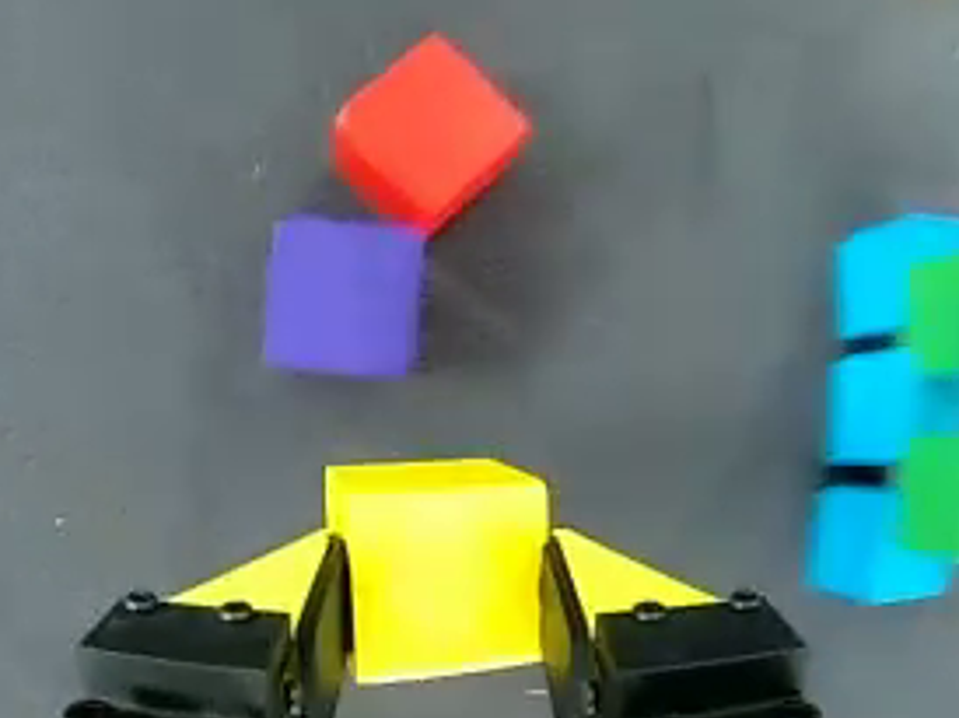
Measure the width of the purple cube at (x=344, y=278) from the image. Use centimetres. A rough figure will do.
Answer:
3cm
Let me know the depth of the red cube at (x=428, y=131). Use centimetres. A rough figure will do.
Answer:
15cm
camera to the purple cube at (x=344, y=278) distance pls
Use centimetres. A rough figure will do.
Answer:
14cm
